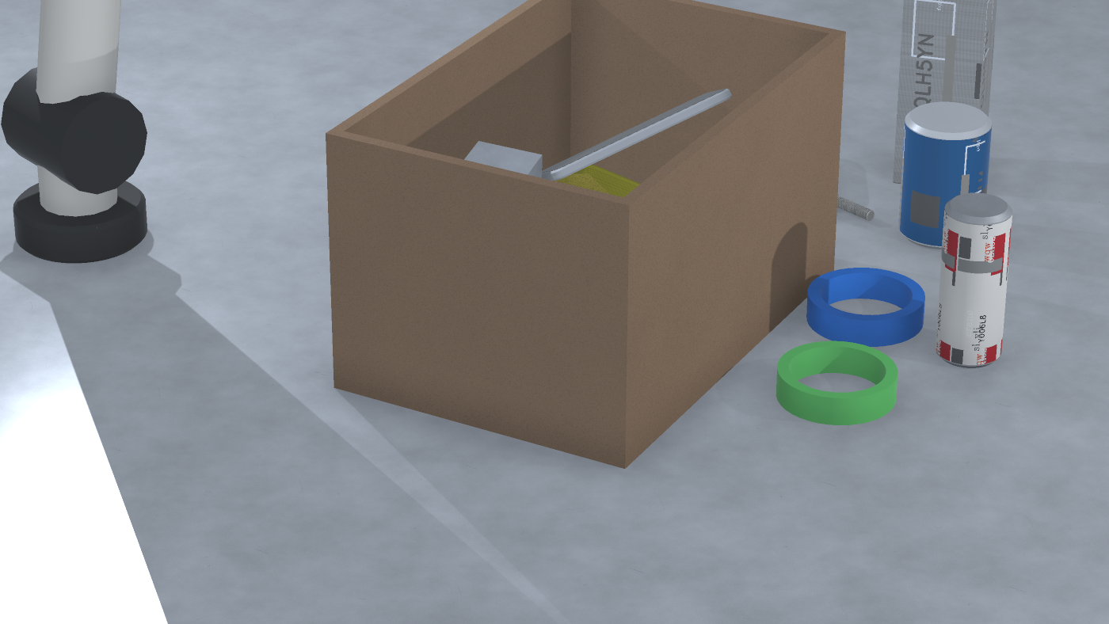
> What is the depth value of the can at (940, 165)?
Roughly 2.6 meters.
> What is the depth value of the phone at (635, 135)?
Roughly 2.4 meters.
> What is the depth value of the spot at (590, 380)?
Roughly 2.3 meters.
